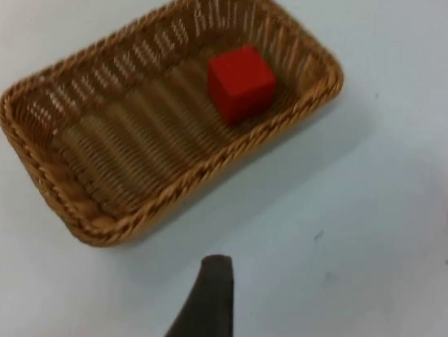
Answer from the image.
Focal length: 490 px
### Tell me if the red cube would slide into a 41 mm opening without touching the sides. Write 1 for yes and 0 for no.
0

### What depth does the camera see the brown wicker basket at? No need to be exact.
Around 500 mm

